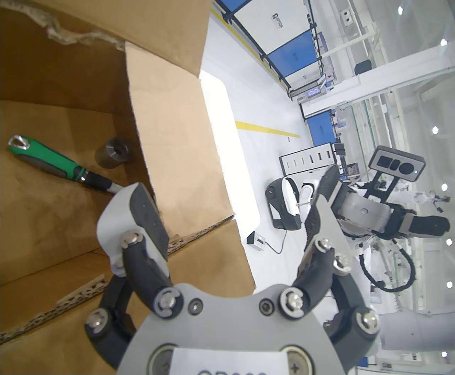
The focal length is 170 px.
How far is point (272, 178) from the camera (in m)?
2.669
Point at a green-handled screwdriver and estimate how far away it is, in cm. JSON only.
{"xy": [45, 165], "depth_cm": 19.9}
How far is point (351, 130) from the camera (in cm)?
562.8
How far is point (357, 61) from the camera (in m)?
4.406
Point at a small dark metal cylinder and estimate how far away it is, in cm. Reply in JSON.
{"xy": [112, 152], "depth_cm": 24.9}
